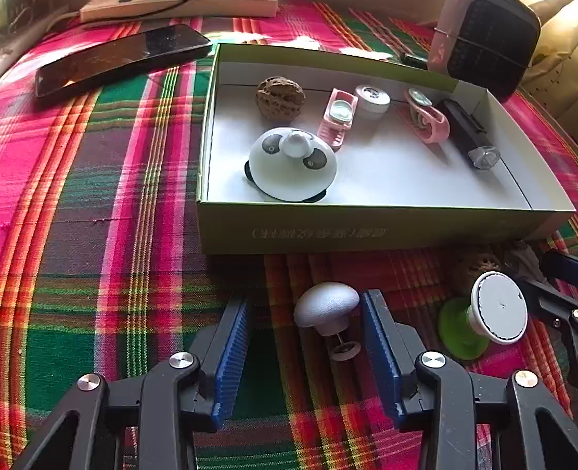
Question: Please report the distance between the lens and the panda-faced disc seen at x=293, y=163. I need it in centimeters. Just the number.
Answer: 15.3

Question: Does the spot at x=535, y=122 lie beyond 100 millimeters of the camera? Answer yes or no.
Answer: Yes.

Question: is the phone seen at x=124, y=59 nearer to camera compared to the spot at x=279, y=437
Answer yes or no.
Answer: No.

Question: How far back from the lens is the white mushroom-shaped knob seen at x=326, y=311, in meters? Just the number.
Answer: 0.110

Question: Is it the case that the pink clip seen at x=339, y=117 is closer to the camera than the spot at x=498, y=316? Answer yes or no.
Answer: No.

